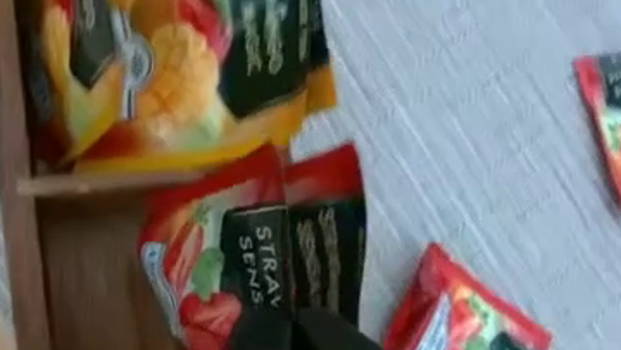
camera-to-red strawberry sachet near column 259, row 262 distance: 129 mm
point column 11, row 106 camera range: 143 mm
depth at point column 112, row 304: 168 mm
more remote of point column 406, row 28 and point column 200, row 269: point column 406, row 28
